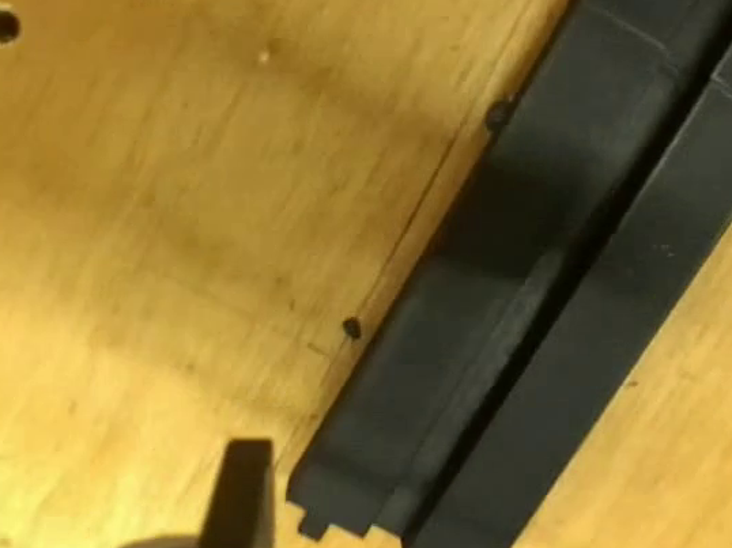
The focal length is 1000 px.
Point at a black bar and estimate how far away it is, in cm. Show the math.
Position in the image: (480, 499)
Edge pixels: (644, 182), (721, 233)
Apparent span = √((721 − 644)² + (233 − 182)²) = 92 px
True span ≈ 2.6 cm
Distance = focal length × true span ÷ apparent span = 1000 × 2.6 ÷ 92 = 28.3 cm
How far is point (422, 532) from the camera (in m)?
0.286
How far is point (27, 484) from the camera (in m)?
0.293
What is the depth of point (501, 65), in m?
0.261
